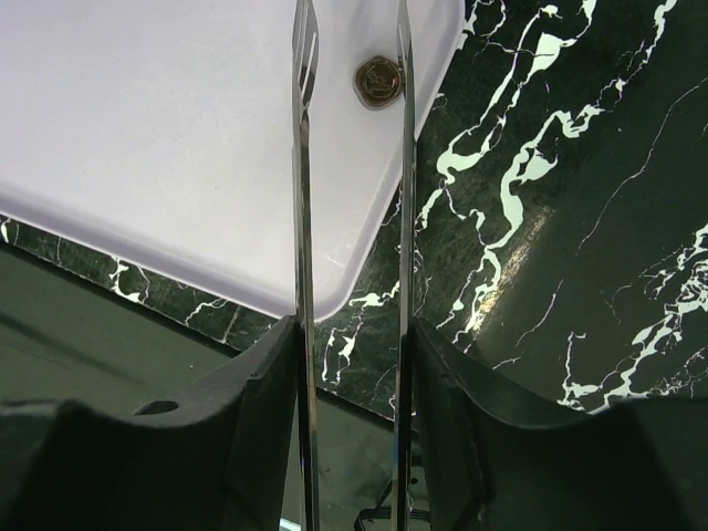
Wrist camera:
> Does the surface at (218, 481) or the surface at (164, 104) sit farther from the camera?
The surface at (164, 104).
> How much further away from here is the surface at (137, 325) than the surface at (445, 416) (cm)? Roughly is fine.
Around 21 centimeters.
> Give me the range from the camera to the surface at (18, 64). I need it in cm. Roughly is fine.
Around 25 centimeters.
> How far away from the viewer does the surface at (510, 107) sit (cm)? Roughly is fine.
Around 24 centimeters.
